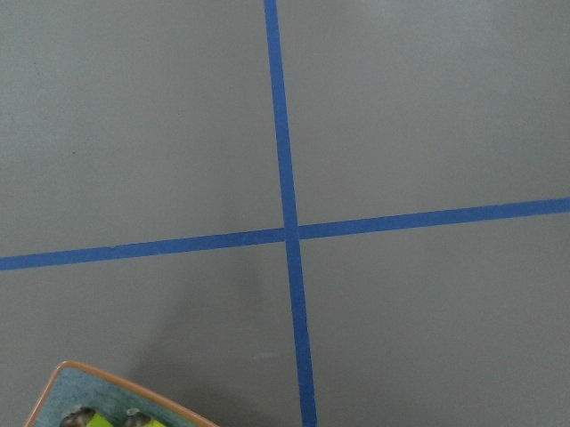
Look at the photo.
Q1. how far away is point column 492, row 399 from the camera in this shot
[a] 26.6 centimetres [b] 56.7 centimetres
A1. a

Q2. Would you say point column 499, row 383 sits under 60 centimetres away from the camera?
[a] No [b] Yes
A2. b

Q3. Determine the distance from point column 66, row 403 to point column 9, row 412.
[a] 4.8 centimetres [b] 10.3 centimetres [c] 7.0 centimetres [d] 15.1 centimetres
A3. b

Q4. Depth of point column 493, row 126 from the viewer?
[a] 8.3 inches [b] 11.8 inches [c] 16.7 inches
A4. b

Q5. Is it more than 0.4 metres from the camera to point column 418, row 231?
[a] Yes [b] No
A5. b

